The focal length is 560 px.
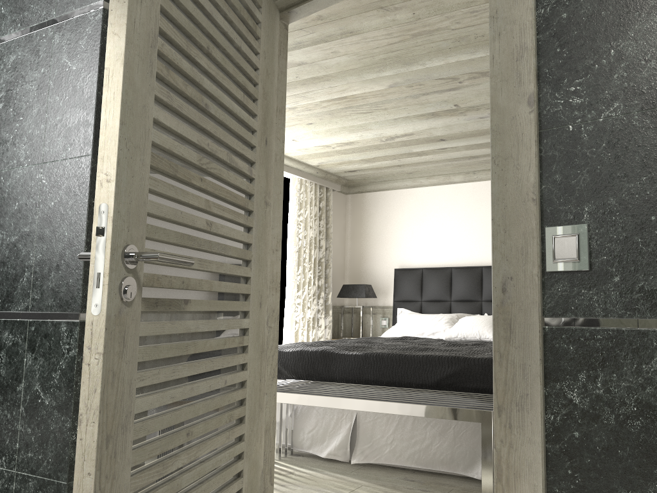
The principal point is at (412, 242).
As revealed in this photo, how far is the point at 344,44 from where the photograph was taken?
361 cm

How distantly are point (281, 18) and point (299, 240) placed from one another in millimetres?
4323

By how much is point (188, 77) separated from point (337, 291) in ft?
19.4

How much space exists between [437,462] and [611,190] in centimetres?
274

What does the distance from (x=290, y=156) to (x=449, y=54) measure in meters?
3.00

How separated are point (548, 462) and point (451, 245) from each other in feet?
18.2

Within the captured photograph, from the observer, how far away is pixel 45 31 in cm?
218

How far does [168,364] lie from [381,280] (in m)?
5.83

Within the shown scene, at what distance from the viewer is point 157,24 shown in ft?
5.10

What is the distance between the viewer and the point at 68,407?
1.87m

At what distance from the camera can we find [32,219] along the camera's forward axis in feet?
6.82

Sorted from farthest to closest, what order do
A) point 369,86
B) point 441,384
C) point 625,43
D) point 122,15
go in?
point 369,86 > point 441,384 > point 625,43 > point 122,15

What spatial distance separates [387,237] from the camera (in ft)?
24.6

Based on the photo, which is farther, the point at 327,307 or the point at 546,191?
the point at 327,307

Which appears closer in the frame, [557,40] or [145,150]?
[145,150]

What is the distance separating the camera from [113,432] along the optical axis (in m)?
1.35

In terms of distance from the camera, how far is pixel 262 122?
232 centimetres

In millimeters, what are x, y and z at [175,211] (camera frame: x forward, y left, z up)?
(1642, 694, 90)

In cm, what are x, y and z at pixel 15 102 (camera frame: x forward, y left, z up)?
(221, 157, 55)

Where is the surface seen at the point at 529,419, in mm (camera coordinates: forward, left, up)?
(1582, -328, -500)

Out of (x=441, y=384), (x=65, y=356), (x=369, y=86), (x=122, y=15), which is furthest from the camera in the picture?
(x=369, y=86)

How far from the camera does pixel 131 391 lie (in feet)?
4.67

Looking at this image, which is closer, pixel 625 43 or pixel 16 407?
pixel 625 43
